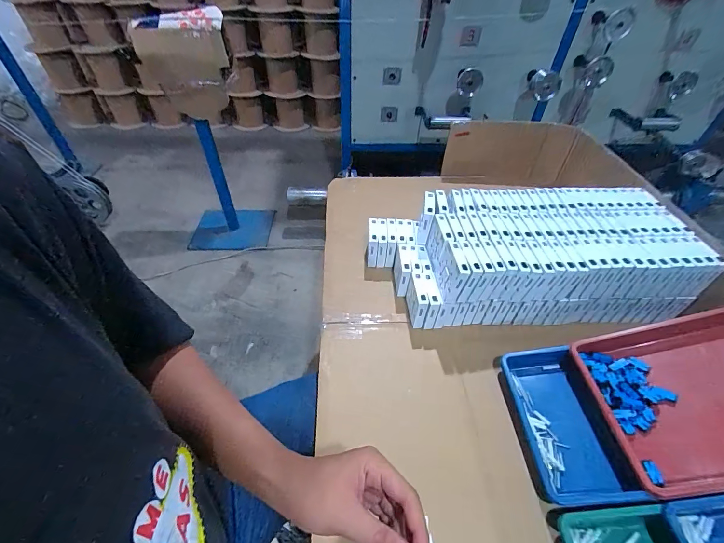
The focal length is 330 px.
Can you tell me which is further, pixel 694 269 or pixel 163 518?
pixel 694 269

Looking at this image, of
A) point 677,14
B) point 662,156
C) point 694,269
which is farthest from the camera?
point 662,156

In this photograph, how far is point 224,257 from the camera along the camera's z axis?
1912 millimetres

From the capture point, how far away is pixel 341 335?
0.691 meters

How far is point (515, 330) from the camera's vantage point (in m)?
0.724

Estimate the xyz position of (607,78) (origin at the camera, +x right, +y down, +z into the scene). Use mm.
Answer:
(1216, -956, 1647)

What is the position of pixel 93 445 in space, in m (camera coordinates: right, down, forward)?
(-0.163, 0.106, 0.201)

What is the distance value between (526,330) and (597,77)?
163.0 centimetres

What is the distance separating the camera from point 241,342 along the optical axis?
4.999 ft

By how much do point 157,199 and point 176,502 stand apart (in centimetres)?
251.4

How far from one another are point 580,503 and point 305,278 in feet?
4.900

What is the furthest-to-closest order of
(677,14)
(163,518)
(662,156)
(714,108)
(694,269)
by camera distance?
1. (662,156)
2. (714,108)
3. (677,14)
4. (694,269)
5. (163,518)

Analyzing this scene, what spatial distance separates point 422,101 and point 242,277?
1.365m

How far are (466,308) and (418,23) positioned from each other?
1463 millimetres

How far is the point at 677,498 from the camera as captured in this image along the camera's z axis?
43.6cm

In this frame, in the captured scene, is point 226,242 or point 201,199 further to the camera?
point 201,199

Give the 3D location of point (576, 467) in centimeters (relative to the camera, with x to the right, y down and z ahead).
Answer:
(32.9, 30.1, 51.1)

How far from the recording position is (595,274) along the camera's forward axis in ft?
2.014

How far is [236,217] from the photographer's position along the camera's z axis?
2110 millimetres

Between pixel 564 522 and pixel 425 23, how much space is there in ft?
6.000

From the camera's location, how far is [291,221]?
2138 millimetres

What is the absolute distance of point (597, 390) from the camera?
0.563m

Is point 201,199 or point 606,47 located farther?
point 201,199
